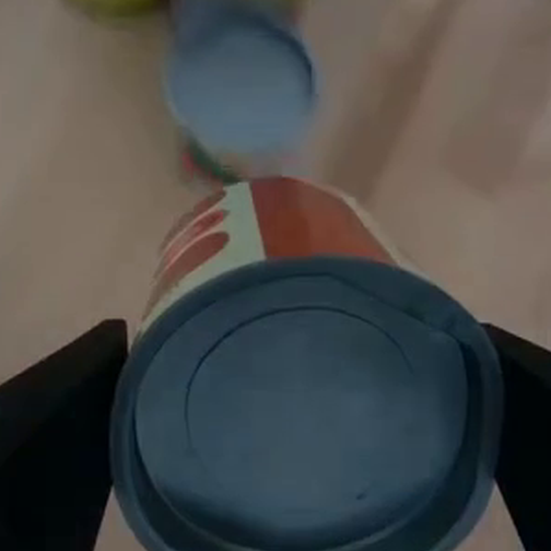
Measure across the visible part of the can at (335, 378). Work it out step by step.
Real size: about 5.8 cm
Edges: (120, 378), (502, 378)
Apparent size = 502 - 120 = 382 px
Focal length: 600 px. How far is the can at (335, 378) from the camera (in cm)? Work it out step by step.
Depth = focal length * real size / apparent size = 600 * 5.8 / 382 = 9.1 cm
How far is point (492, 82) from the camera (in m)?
0.386
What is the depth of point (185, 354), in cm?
9.0
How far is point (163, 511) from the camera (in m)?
0.093
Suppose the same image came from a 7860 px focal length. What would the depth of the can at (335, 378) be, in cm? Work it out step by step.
Depth = focal length * real size / apparent size = 7860 * 5.8 / 382 = 119.3 cm
